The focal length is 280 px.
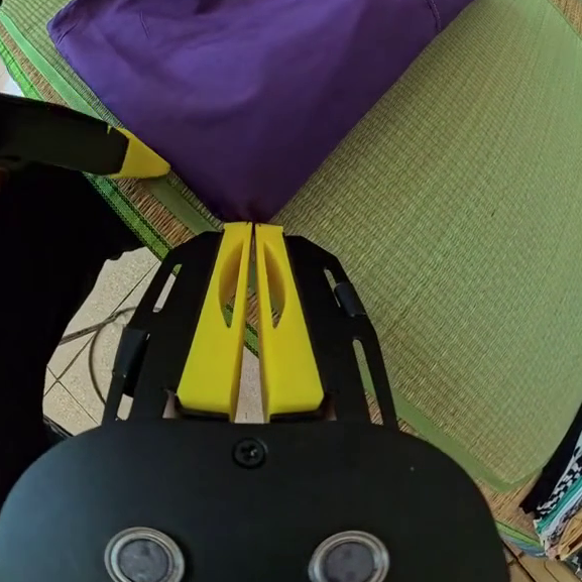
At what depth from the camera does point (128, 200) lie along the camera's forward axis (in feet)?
0.556

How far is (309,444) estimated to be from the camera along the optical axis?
53 millimetres

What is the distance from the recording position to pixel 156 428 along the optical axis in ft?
0.167

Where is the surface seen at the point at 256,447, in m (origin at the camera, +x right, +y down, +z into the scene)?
(-0.006, 0.031, 0.053)

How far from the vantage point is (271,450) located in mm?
52

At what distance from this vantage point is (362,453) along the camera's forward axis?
0.053 metres

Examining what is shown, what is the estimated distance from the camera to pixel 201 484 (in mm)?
45

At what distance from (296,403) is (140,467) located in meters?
0.037

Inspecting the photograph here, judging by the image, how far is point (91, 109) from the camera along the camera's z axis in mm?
161

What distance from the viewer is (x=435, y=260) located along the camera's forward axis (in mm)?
211

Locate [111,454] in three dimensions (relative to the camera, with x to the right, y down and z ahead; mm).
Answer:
(-33, 34, 44)

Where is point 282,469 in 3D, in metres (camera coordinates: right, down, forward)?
(-0.001, 0.034, 0.049)

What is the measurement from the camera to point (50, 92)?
0.161 meters
